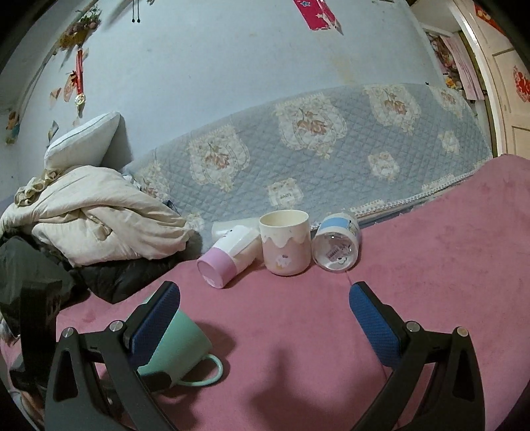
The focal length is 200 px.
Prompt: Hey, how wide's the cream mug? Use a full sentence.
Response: For the cream mug, the width is 76 millimeters.

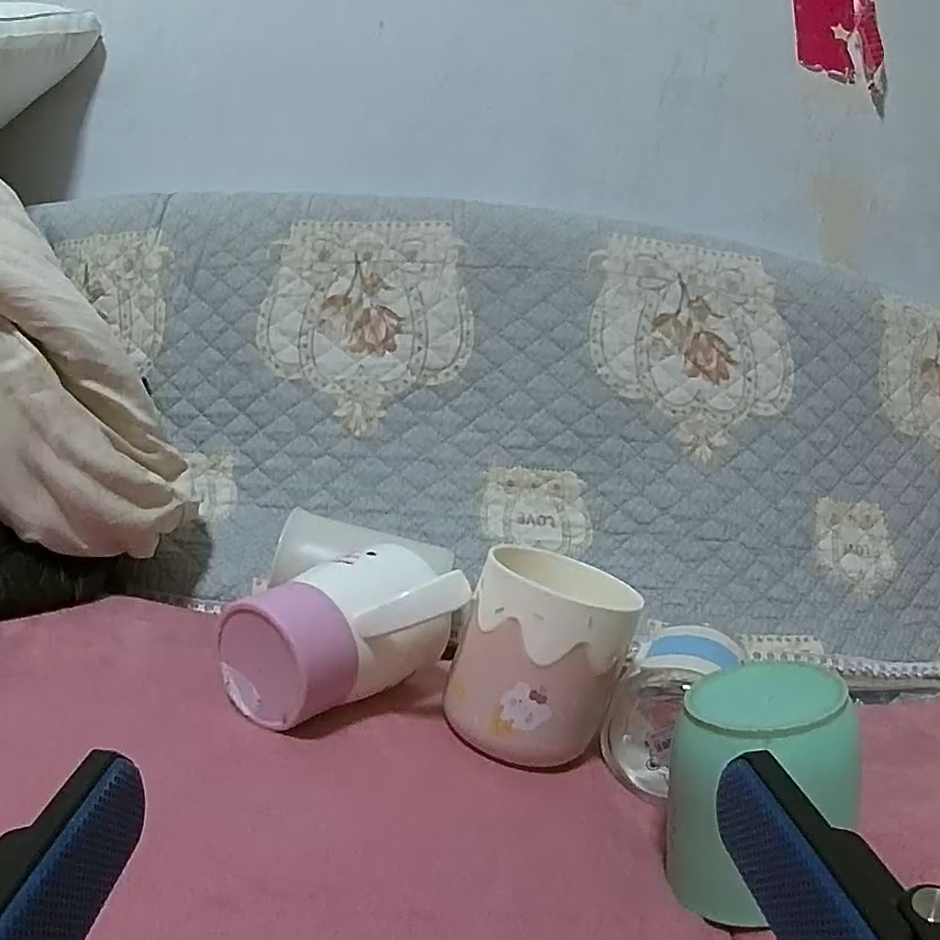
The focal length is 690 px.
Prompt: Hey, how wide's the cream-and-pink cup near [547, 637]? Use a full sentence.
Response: For the cream-and-pink cup near [547, 637], the width is 77 millimeters.

